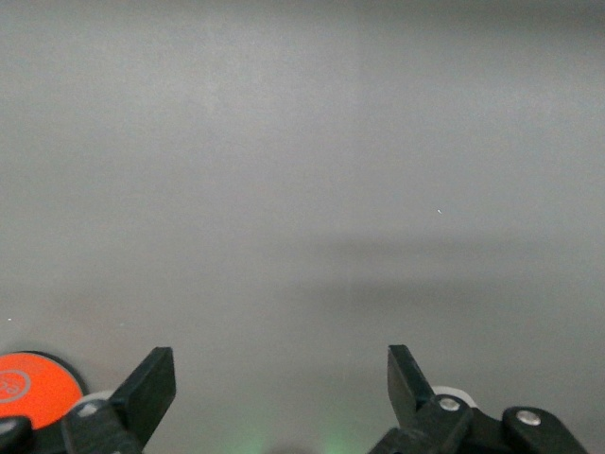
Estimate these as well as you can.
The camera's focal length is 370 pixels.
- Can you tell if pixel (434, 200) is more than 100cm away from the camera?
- No
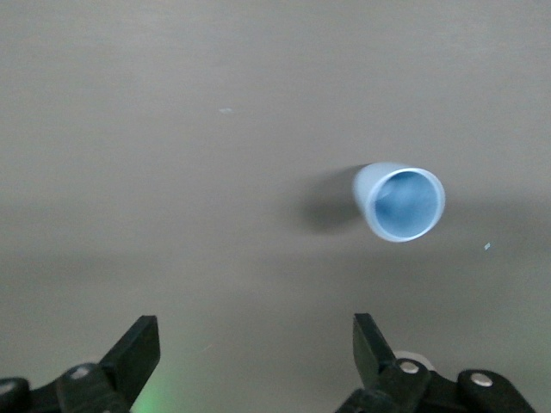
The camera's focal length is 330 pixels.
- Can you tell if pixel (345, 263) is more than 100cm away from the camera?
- No
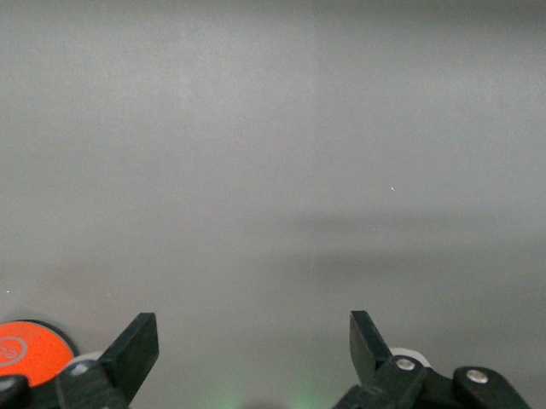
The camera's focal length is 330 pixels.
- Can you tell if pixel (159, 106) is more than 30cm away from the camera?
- Yes
